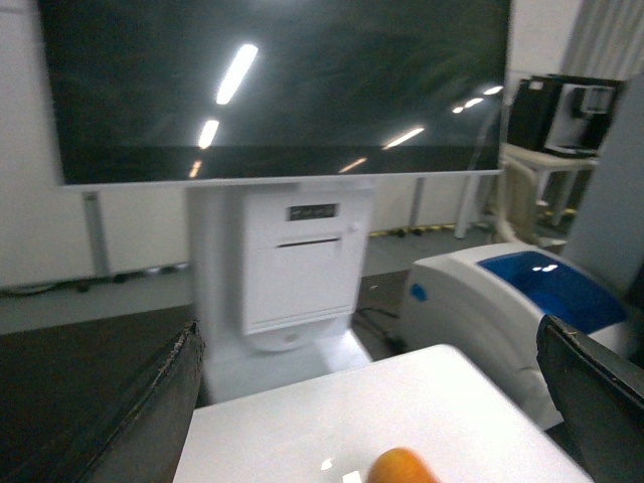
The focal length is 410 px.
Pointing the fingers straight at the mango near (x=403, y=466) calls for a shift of 0.04 meters to the right and 0.21 meters down.
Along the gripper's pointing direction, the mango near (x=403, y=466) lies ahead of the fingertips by 0.10 meters.
